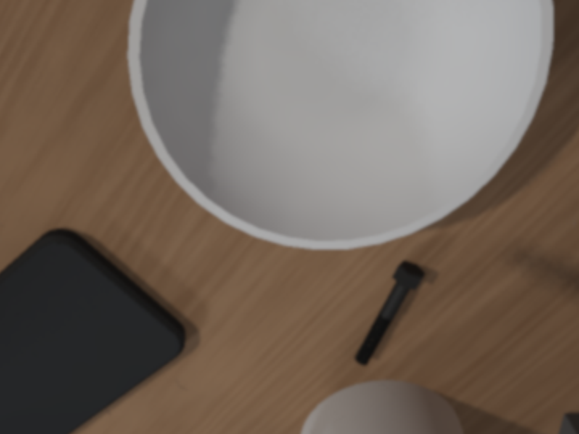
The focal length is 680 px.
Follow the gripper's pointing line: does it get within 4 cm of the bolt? No.
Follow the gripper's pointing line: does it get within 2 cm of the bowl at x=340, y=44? No.
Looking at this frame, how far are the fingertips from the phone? 18.7 cm.
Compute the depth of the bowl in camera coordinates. 20.4 cm.
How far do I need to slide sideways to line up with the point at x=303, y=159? Right 1.7 cm.
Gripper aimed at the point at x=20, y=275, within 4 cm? No.
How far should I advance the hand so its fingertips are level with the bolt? 12.9 cm.
